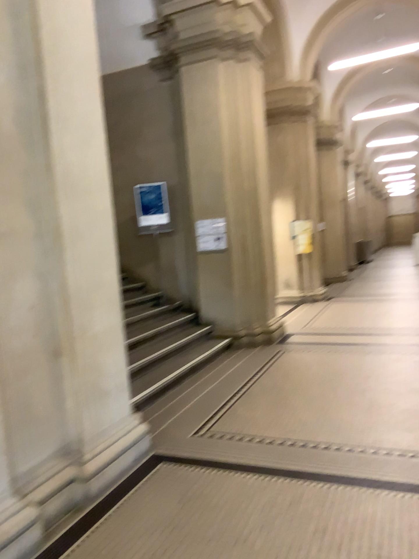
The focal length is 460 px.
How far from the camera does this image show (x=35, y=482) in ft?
8.29

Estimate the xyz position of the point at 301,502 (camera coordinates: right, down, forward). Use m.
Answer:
(0.51, 1.26, 2.59)

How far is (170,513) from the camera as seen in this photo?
2.58 meters

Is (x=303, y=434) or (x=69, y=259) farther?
(x=303, y=434)

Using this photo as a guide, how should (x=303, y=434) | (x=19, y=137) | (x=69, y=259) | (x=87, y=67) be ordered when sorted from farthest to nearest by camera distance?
(x=303, y=434), (x=87, y=67), (x=69, y=259), (x=19, y=137)

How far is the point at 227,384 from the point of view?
4750 millimetres

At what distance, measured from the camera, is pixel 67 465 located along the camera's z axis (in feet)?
9.10

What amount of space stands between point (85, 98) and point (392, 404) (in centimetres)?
336

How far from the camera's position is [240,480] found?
2.89m

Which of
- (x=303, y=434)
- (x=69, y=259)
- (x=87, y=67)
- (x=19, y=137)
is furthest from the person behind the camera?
(x=303, y=434)

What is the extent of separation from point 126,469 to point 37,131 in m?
2.20

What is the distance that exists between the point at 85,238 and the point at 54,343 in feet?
2.25

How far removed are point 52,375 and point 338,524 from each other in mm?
1781

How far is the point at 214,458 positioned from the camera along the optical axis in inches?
127

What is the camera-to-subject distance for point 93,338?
3008mm

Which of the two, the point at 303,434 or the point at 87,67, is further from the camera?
the point at 303,434

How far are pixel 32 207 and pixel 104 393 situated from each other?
1.29 metres

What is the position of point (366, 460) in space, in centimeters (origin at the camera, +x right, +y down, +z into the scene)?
(101, 118, 299)

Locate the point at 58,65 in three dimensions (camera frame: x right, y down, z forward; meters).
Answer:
(-0.92, -1.29, 2.80)

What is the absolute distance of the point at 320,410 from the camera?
154 inches

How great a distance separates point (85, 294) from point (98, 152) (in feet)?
3.15

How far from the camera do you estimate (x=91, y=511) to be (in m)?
2.68

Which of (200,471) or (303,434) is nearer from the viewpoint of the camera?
(200,471)
